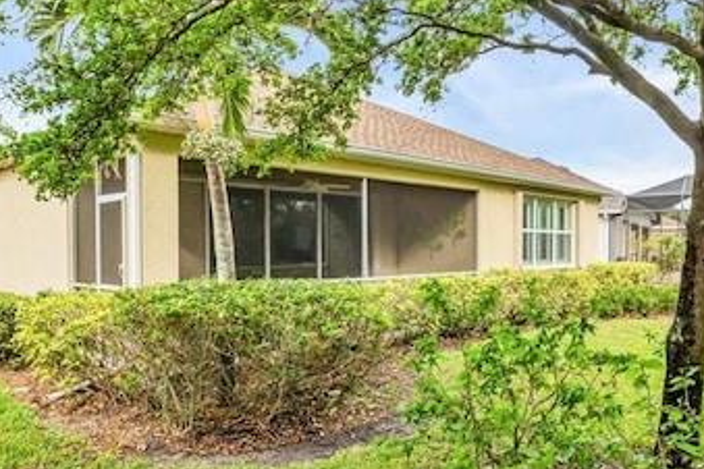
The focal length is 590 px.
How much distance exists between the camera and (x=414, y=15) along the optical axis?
396 centimetres

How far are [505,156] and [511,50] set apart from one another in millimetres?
12428

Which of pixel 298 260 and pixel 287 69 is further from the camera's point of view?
pixel 298 260

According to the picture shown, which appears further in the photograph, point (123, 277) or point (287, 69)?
point (123, 277)

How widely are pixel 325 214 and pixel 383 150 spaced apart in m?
1.56

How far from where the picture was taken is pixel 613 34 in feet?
14.7

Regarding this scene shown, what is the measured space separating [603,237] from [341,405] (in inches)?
906

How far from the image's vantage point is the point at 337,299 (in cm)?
574

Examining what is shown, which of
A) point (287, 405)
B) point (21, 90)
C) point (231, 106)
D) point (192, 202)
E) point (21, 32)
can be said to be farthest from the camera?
point (192, 202)

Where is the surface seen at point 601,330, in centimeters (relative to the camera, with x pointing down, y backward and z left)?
(185, -1078, -478)

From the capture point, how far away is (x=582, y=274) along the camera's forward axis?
504 inches

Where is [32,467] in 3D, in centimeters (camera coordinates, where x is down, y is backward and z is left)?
(185, -489, 249)

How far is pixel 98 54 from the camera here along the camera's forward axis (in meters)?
3.61

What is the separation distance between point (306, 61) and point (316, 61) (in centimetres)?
25

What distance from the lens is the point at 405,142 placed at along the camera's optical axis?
12.2m

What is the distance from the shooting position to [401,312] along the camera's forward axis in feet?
29.1

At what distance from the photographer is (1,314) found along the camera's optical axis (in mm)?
8692

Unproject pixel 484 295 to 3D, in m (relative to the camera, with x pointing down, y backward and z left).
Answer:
(0.28, -2.64, -0.61)

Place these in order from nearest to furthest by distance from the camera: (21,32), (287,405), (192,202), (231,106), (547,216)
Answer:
(21,32) < (287,405) < (231,106) < (192,202) < (547,216)

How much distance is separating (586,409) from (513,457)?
0.36 meters

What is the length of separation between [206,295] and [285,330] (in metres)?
0.82

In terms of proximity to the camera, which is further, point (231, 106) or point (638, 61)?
point (231, 106)

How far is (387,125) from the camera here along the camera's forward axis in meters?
13.4
